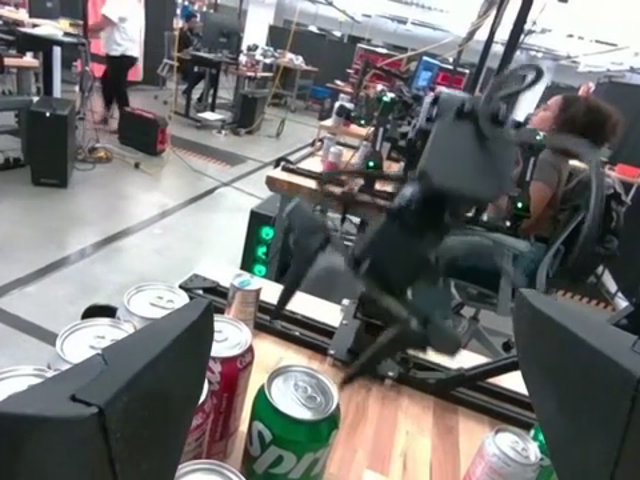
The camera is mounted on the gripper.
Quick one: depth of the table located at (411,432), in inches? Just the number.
26.4
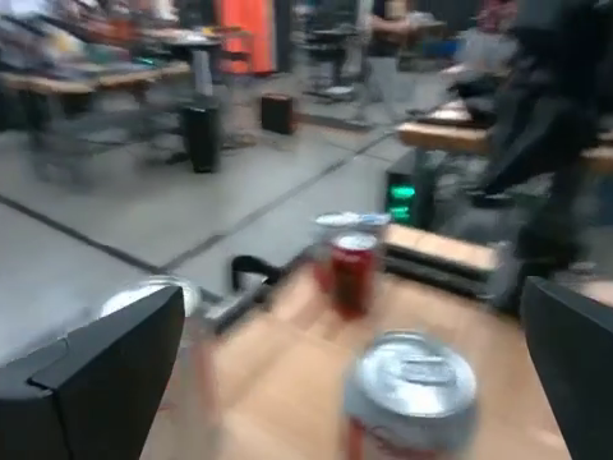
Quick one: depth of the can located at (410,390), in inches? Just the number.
7.5
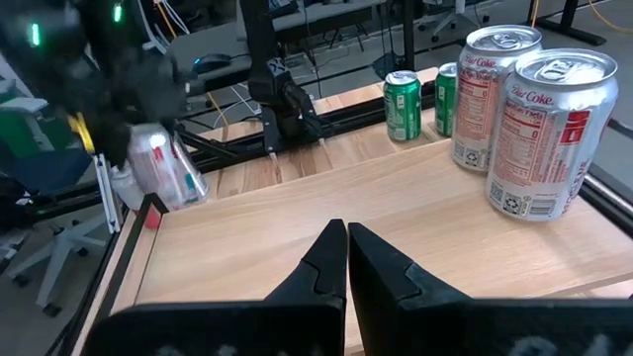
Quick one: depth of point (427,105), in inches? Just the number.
27.4
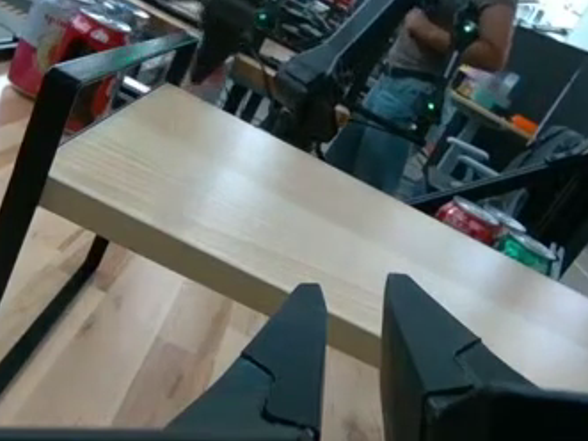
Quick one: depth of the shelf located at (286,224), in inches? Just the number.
10.4
